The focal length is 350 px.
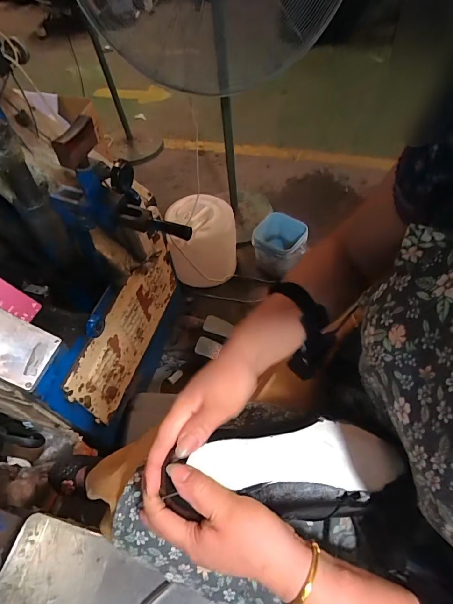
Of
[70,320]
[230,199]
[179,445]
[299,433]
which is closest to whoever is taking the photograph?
[179,445]

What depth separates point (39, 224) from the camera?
0.78m

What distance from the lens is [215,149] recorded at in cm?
245.7

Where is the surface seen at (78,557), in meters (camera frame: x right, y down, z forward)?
(-0.192, 0.331, 0.454)

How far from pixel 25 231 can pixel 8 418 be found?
0.51m

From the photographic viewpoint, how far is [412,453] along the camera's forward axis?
26.9 centimetres

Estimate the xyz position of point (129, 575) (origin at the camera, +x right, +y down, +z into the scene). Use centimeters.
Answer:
(-12.3, 34.5, 44.1)

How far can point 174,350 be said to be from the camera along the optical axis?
1474 millimetres

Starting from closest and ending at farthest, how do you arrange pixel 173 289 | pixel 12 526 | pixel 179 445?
pixel 179 445 < pixel 12 526 < pixel 173 289

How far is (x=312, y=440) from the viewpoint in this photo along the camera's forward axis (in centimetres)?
35.4

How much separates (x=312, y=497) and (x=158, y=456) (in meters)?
0.15

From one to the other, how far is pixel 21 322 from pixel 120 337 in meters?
0.29

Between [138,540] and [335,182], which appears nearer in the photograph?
[138,540]

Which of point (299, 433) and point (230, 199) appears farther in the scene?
point (230, 199)

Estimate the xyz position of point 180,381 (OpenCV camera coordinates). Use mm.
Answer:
(-184, 321, 1418)

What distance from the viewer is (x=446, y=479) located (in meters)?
0.23

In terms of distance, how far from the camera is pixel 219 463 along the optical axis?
1.049 ft

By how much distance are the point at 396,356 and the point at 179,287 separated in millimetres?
1347

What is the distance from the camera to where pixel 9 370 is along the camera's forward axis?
730 millimetres

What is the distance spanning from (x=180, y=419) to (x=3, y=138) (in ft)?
1.96

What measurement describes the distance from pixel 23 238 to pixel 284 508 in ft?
3.04

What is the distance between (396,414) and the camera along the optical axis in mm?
289

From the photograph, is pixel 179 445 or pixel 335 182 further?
pixel 335 182
